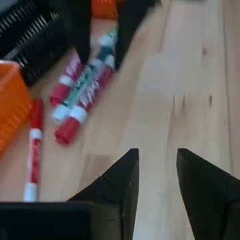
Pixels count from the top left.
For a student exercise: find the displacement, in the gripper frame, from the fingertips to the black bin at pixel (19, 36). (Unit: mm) 202 left, 66 up, 265 forward
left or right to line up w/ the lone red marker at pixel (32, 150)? left
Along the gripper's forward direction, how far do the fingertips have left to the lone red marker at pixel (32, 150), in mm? 92
